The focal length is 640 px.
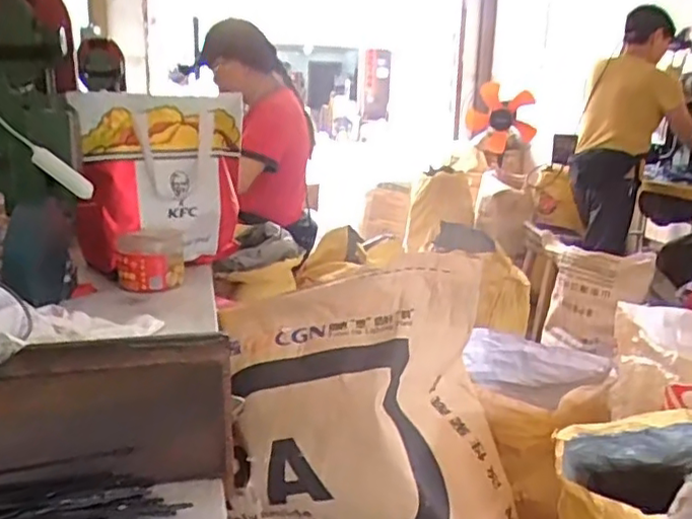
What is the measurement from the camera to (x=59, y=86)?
2.880 ft

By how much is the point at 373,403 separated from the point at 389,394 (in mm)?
24

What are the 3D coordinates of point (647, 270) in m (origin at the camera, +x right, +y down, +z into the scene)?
(1.221, 0.043, 2.583)

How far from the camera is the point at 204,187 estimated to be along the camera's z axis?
1036 millimetres

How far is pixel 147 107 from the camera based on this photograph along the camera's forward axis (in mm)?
979

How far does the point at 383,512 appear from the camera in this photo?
0.83m

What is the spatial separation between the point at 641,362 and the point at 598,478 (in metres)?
0.32

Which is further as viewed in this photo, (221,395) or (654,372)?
(654,372)

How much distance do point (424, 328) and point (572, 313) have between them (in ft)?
6.08

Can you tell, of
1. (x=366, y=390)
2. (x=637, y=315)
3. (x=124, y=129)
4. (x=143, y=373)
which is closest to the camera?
(x=143, y=373)

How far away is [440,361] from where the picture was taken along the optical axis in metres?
0.93

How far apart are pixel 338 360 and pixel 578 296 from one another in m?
1.91

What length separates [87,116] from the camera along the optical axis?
954 millimetres

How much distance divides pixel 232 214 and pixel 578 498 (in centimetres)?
69.2

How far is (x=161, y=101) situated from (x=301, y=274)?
857 millimetres

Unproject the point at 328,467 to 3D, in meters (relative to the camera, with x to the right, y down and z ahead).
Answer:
(-0.023, 0.272, 0.832)

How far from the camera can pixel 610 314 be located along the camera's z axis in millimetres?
2483

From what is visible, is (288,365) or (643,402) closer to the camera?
(288,365)

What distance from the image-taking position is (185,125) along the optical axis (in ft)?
3.29

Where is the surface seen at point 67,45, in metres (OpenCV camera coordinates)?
(-0.386, -0.297, 0.885)

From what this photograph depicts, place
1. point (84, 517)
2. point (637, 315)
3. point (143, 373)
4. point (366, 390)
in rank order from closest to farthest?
point (84, 517), point (143, 373), point (366, 390), point (637, 315)

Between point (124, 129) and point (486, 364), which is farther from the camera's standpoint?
point (486, 364)

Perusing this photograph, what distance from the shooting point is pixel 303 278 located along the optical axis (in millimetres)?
1749
